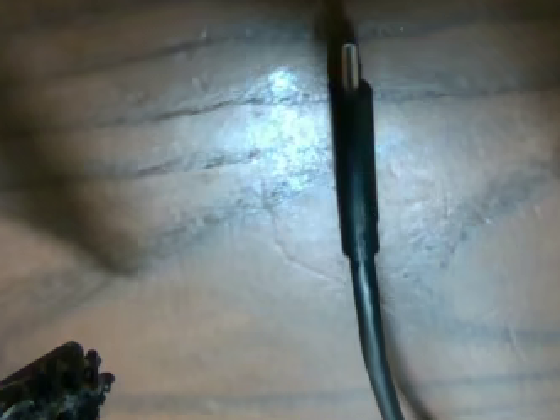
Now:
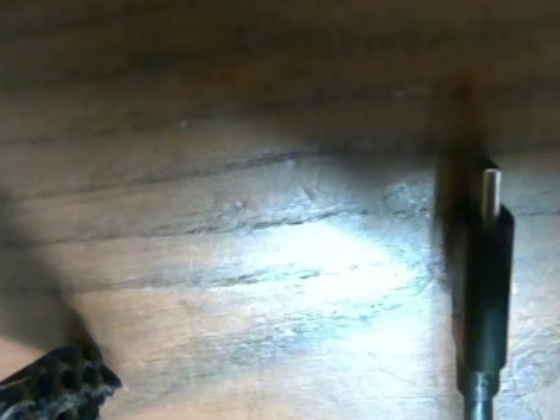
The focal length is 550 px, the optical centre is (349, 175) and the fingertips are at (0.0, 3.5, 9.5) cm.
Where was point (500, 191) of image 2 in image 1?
[359, 66]
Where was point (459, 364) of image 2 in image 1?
[341, 234]
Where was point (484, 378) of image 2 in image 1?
[361, 238]
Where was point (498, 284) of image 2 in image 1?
[360, 151]
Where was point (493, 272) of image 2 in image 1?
[355, 139]
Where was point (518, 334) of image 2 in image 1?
[408, 218]
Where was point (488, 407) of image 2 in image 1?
[369, 267]
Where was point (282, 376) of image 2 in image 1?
[201, 269]
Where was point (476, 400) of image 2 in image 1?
[358, 261]
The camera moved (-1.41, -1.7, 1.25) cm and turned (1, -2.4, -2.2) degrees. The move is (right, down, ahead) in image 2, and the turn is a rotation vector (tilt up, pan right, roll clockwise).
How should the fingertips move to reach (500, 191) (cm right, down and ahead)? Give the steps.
In image 1: (359, 66)
Lens distortion: small
With the camera's turn undone = (359, 66) rotated by (-1, 2.4, 2.2) degrees = (386, 77)
Parallax in x = 386 - 500 = -114 px
Pixels from centre = 386 - 349 = 37 px
Depth = (focal length · move right - pixels from centre · move ahead) / parallax = (550 · (-1.41) - 37 · 1.25) / (-114) = (-775.5 - 46.25) / (-114) = -821.75 / (-114) = 7.2 cm
Right of the camera = (x - centre x) · depth / focal length = (500 - 349) · 7.2 / 550 = 2.0 cm
Down from the camera = (y - centre y) · depth / focal length = (191 - 175) · 7.2 / 550 = 0.2 cm
From the fingertips = (right, down, depth) - fingertips = (2.0, 0.2, 7.2) - (0.0, 3.5, 9.5) = (2.0, -3.3, -2.3) cm
Between the fingers? no
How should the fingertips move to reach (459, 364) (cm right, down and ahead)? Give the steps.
In image 1: (341, 234)
Lens distortion: small
With the camera's turn undone = (341, 234) rotated by (-1, 2.4, 2.2) degrees = (362, 244)
Parallax in y = 244 - 364 = -120 px
Pixels from centre = 244 - 175 = 69 px
Depth = (focal length · move down - pixels from centre · move ahead) / parallax = (550 · (-1.7) - 69 · 1.25) / (-120) = (-935 - 86.25) / (-120) = -1021.25 / (-120) = 8.5 cm
Right of the camera = (x - centre x) · depth / focal length = (459 - 349) · 8.5 / 550 = 1.7 cm
Down from the camera = (y - centre y) · depth / focal length = (364 - 175) · 8.5 / 550 = 2.9 cm
From the fingertips = (right, down, depth) - fingertips = (1.7, 2.9, 8.5) - (0.0, 3.5, 9.5) = (1.7, -0.6, -1.0) cm
Between the fingers? yes
